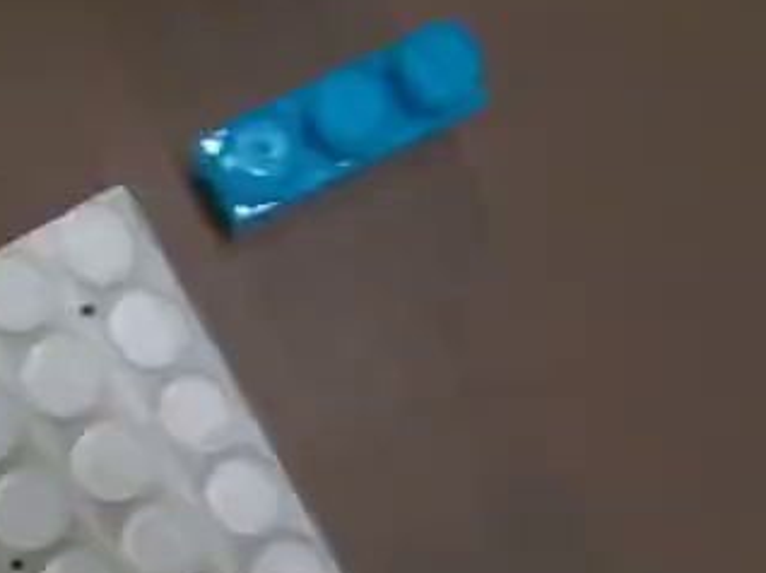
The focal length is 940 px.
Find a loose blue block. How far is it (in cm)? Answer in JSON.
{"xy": [343, 119], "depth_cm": 28.5}
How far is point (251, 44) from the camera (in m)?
0.33
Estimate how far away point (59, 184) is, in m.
0.33
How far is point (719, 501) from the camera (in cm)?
36.8
